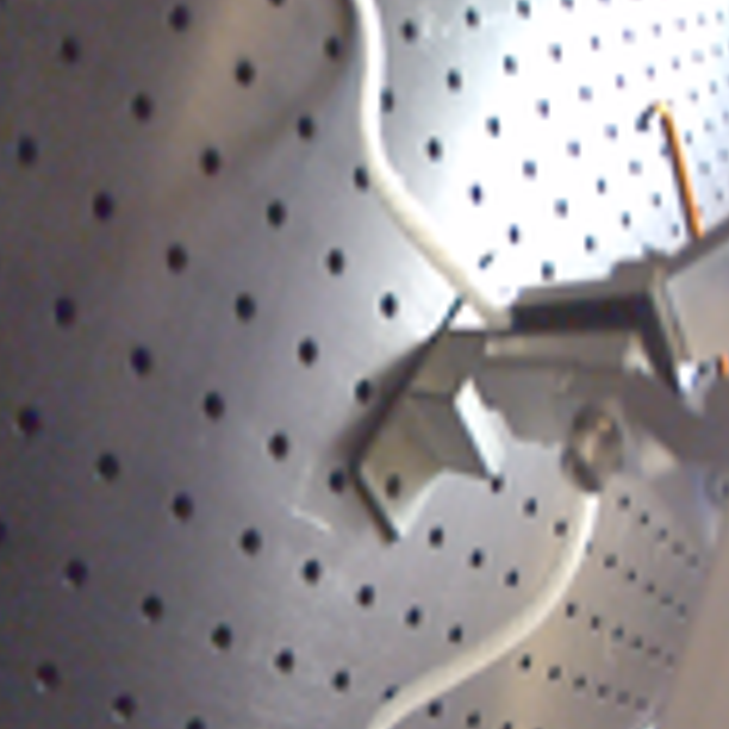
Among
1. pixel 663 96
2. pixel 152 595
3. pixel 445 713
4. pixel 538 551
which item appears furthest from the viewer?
pixel 663 96

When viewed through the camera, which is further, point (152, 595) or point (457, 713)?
point (457, 713)

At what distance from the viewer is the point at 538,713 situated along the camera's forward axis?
0.957 feet

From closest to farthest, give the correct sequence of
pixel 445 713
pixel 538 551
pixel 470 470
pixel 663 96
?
pixel 470 470 → pixel 445 713 → pixel 538 551 → pixel 663 96

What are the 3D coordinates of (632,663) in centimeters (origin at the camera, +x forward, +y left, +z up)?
(34.2, -15.4, -13.0)

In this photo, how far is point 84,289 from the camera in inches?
6.63

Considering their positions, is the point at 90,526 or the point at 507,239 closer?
the point at 90,526

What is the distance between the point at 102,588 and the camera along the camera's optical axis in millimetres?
173

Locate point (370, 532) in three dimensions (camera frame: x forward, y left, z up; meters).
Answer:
(0.229, -0.002, -0.045)

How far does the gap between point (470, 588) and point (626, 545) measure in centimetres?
12.1

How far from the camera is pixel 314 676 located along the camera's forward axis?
21.6cm

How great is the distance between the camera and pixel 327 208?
0.701ft

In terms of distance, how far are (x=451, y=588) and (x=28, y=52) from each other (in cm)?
20.6

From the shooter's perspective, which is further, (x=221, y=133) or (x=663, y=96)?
(x=663, y=96)

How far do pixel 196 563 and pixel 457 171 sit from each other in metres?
0.145

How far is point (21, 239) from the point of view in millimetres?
157

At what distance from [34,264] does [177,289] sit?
0.139 ft

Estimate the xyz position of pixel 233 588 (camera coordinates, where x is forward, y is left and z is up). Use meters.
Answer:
(0.198, 0.041, -0.053)

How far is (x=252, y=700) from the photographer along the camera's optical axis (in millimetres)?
202

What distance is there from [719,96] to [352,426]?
0.337 meters

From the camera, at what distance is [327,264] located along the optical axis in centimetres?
21.7

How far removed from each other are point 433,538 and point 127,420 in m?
0.127

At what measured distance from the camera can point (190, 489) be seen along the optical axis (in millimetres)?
189
